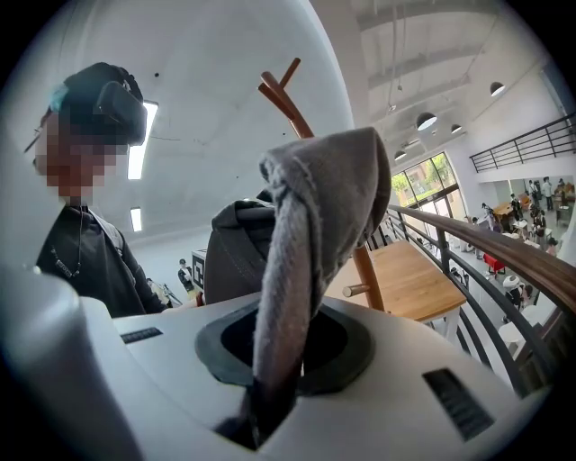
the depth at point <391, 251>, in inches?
Around 42.0 inches.
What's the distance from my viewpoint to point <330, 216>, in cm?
It's 7.3 centimetres away.
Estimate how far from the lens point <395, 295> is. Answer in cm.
56.7 centimetres, roughly.
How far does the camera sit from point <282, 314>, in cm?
It's 5.2 centimetres away.
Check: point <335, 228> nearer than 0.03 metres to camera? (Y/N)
N
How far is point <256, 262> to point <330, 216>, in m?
It comes to 0.076 metres.
